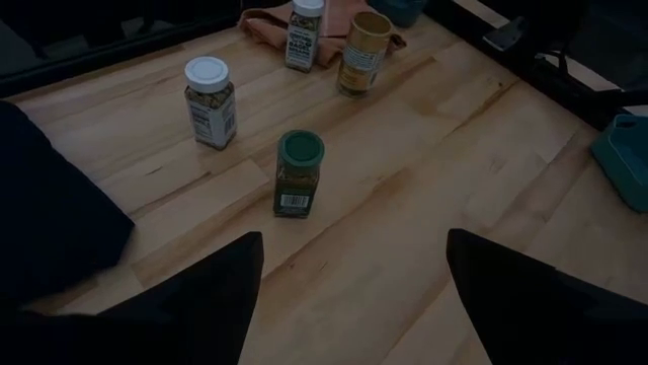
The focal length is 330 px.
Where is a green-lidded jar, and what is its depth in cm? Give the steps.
Location: (300, 153)
Edge pixels: (277, 172), (319, 175)
Span in pixels = √((319 - 277)² + (175 - 172)²) = 42 px
Actual span ≈ 4.2 cm
Depth = focal length · actual span / span in pixels = 330 · 4.2 / 42 = 33.0 cm
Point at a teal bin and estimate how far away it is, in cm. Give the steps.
Location: (620, 148)
Edge pixels: (619, 115), (619, 195)
Span in pixels = 195 - 115 = 80 px
Actual span ≈ 12.9 cm
Depth = focal length · actual span / span in pixels = 330 · 12.9 / 80 = 53.2 cm
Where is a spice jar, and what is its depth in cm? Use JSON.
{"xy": [210, 89], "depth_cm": 34.5}
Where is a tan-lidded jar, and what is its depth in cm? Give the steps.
Location: (368, 39)
Edge pixels: (344, 49), (382, 60)
Span in pixels = √((382 - 344)² + (60 - 49)²) = 40 px
Actual span ≈ 5.7 cm
Depth = focal length · actual span / span in pixels = 330 · 5.7 / 40 = 47.0 cm
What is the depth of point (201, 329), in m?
0.06
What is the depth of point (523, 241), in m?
0.43
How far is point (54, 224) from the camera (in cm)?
31.8
